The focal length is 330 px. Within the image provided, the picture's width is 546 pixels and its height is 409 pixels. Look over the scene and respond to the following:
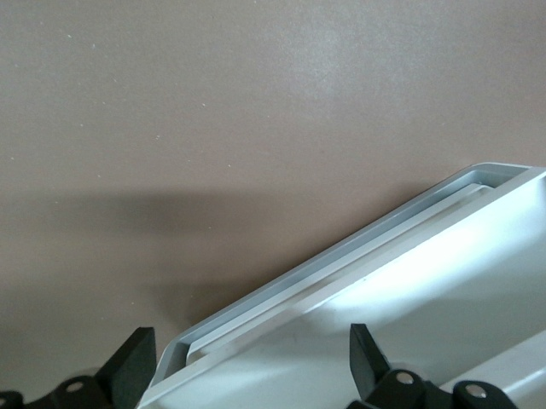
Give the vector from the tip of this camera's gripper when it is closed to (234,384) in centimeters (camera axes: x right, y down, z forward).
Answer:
(-1.2, 3.3, 1.3)

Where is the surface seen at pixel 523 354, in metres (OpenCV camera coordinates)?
(0.099, 0.059, 0.132)

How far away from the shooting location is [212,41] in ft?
0.715

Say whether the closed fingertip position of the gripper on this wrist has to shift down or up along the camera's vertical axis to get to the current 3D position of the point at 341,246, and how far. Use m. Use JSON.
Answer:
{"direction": "up", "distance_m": 0.034}

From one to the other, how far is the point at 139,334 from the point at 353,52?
0.212 m

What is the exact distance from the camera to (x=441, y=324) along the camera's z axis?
0.583ft

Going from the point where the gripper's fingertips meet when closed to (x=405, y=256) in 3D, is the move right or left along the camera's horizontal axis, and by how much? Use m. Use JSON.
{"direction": "right", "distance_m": 0.076}

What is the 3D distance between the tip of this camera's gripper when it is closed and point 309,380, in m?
0.046

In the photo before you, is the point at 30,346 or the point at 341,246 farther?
the point at 30,346

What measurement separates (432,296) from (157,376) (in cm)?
17.9

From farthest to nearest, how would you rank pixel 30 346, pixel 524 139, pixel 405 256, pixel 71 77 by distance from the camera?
1. pixel 30 346
2. pixel 524 139
3. pixel 71 77
4. pixel 405 256

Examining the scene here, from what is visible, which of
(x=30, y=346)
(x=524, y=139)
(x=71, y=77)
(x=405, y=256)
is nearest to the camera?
(x=405, y=256)

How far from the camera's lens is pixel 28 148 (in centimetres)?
23.0

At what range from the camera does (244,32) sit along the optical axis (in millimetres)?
217

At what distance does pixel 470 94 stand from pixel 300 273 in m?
0.178

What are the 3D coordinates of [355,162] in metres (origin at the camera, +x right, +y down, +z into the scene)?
(0.059, -0.034, 0.244)

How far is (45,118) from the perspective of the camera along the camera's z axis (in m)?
0.225

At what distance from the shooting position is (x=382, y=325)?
0.578 feet

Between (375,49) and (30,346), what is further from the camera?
(30,346)

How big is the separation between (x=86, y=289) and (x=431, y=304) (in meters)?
0.248

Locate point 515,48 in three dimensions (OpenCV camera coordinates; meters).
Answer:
(0.166, -0.111, 0.227)

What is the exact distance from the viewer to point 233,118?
0.231m

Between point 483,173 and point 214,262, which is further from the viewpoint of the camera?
point 214,262

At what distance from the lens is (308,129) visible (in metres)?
0.236

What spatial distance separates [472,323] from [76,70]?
0.944 ft

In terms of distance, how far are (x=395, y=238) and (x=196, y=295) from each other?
6.26 inches

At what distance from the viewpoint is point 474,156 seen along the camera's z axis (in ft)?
0.807
